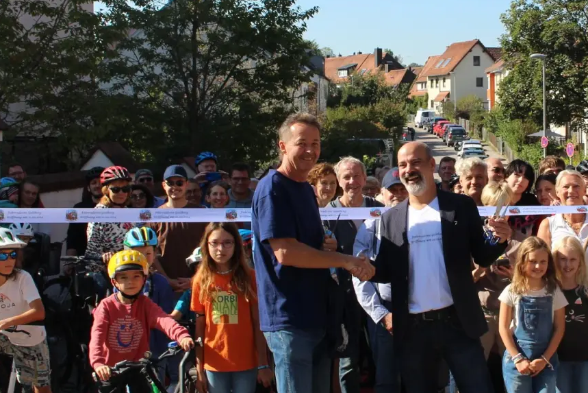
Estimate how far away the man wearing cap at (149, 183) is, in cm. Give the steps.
Edges: (139, 169), (159, 204)
Actual size ≈ 38.2 cm
Apparent size = √((159 − 139)² + (204 − 169)²) = 40 px
Focal length ≈ 1100 px
Depth = focal length × actual size / apparent size = 1100 × 38.2 / 40 = 1050.5 cm
